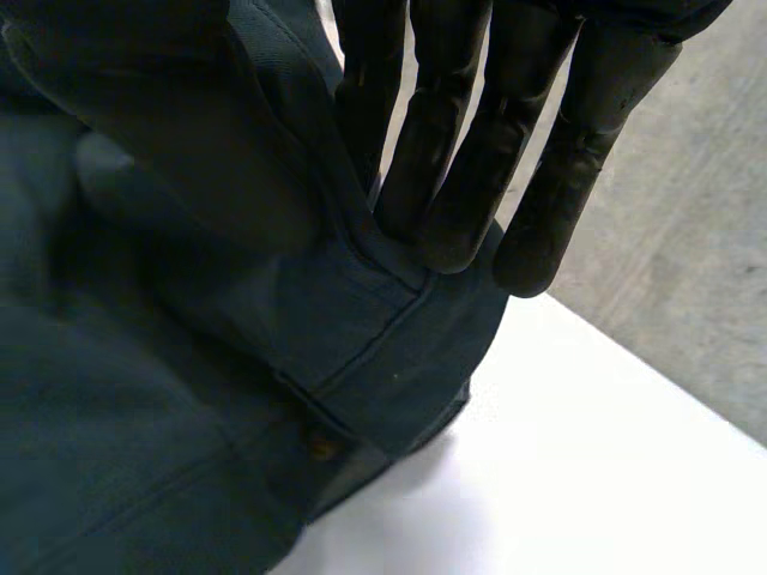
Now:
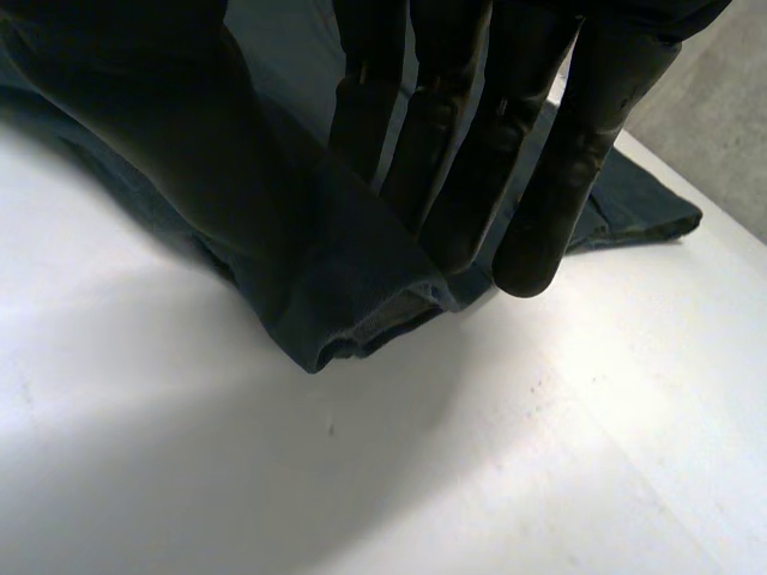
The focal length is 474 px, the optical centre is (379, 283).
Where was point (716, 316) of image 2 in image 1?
out of view
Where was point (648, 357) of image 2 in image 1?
out of view
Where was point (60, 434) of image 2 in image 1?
out of view
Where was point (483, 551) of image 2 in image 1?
out of view
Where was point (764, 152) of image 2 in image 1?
[744, 354]
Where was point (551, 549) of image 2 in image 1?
out of view
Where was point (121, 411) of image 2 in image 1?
out of view
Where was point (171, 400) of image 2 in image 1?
out of view
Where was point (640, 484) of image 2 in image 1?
out of view
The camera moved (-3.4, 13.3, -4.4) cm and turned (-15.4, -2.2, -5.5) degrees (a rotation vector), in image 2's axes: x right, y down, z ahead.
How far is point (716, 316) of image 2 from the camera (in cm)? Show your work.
Match in image 1: out of view, so can't triangulate
Depth: about 28.9 cm
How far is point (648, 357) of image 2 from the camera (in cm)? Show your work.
Match in image 1: out of view, so can't triangulate
Depth: about 22.3 cm
